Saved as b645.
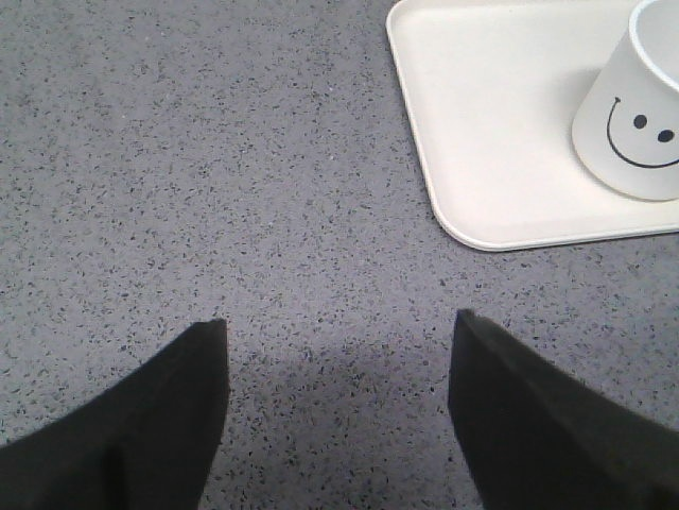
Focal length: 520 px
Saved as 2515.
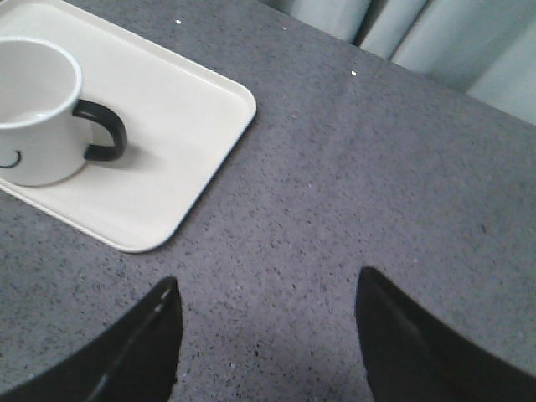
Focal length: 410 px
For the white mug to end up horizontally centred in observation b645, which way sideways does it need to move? Left
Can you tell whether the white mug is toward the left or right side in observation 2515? Left
